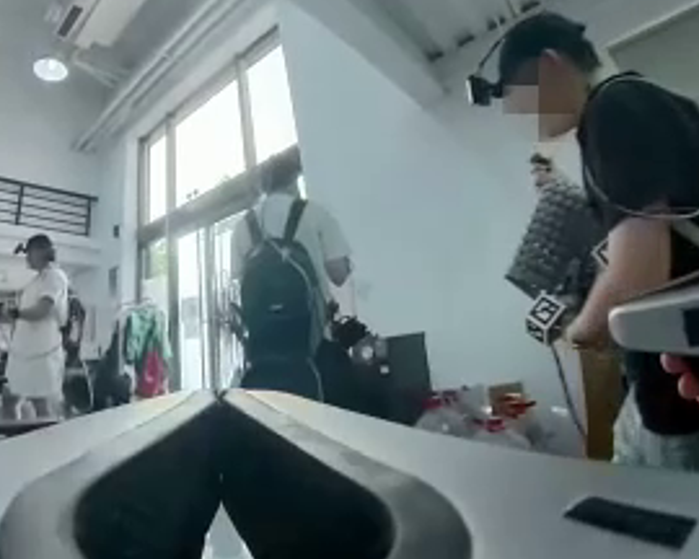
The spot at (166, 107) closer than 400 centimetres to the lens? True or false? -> False
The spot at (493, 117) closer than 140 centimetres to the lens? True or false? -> False
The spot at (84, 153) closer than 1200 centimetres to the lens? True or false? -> True
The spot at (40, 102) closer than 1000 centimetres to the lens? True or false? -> True
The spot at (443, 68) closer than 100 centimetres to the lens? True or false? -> False
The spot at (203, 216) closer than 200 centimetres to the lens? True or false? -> False
